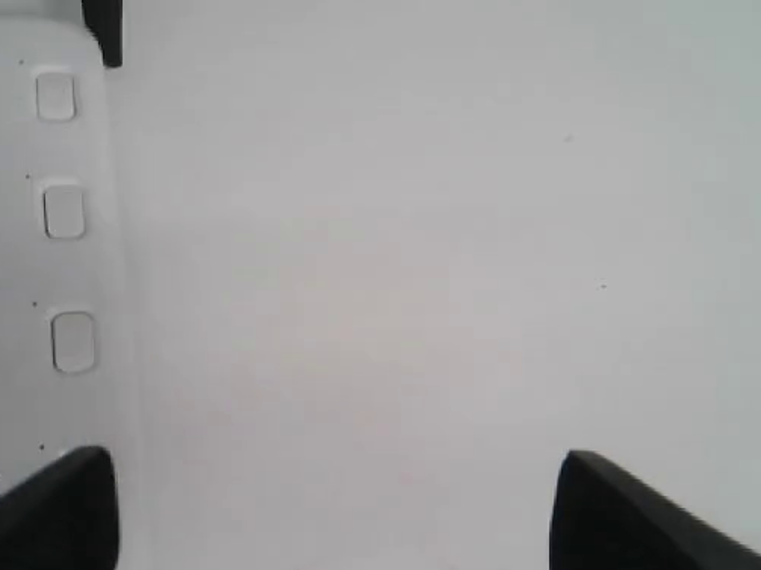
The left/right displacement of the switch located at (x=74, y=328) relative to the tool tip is 7.4 centimetres left.
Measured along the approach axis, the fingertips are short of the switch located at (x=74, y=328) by 10.5 centimetres.
